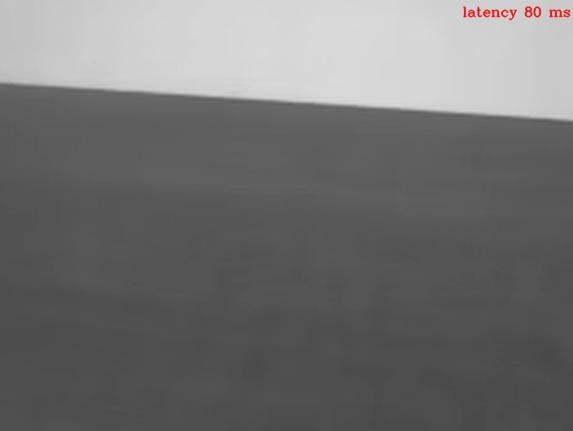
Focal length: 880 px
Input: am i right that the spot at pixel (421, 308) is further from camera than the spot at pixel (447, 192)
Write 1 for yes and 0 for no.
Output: 0
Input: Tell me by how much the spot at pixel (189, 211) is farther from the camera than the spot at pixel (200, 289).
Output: 2.9 inches.
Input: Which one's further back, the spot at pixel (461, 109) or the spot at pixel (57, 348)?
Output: The spot at pixel (461, 109).
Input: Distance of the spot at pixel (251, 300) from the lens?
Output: 17.3 inches.
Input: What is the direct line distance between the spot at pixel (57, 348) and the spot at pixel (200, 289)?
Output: 2.9 inches.
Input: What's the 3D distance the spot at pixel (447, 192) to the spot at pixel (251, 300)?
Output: 6.0 inches.
